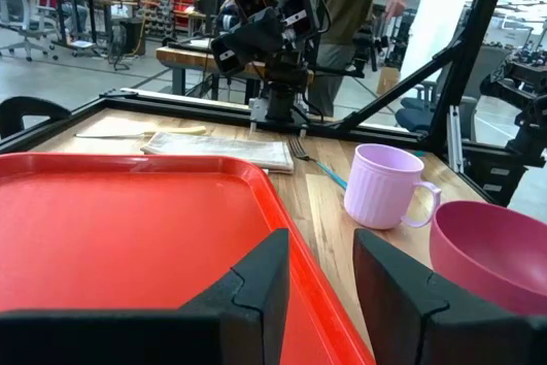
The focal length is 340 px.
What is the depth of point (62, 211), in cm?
36.7
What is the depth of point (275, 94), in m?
0.709
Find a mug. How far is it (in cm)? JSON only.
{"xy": [385, 180], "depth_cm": 39.7}
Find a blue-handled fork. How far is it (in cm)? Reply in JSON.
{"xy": [298, 151], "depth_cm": 65.1}
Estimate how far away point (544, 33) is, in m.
4.366
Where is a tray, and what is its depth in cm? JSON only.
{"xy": [101, 232], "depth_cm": 34.7}
